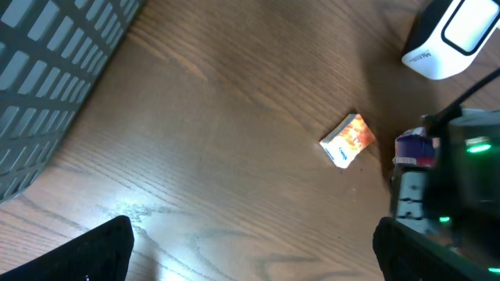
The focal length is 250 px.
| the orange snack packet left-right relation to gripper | Right. |
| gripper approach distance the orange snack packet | 27.7 centimeters. |
